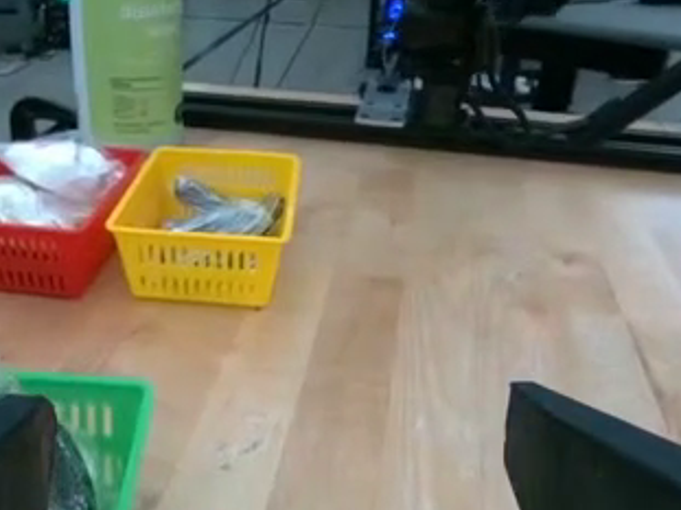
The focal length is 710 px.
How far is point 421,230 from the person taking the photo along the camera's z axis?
1.916ft

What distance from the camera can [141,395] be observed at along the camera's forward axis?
0.917 ft

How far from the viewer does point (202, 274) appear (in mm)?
438

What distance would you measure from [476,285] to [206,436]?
9.48 inches

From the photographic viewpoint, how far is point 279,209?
1.721 feet

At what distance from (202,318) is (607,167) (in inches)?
18.62

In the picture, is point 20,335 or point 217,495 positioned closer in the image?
point 217,495

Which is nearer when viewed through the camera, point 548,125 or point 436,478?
point 436,478

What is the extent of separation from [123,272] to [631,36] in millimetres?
833

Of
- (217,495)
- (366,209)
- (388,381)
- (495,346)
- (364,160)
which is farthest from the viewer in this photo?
(364,160)

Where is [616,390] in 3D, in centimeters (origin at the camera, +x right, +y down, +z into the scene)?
(14.7, 7.5, 41.7)

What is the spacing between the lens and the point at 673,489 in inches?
3.09

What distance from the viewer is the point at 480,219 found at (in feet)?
2.00

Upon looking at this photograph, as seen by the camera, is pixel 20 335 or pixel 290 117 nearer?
pixel 20 335

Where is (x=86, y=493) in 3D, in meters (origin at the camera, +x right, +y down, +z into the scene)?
(-0.089, 0.084, 0.235)

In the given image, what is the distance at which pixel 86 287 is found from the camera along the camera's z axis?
457 mm

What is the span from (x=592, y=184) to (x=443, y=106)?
16.0 cm

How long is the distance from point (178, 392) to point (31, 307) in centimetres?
13.7

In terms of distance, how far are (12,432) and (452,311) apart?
1.348 feet

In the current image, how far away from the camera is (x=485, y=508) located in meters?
0.32

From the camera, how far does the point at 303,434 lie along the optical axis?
0.35 m

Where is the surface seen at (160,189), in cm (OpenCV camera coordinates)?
(-13.9, -5.1, 53.4)

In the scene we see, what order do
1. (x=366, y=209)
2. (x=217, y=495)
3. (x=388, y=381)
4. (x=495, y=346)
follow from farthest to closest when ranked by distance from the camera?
(x=366, y=209)
(x=495, y=346)
(x=388, y=381)
(x=217, y=495)
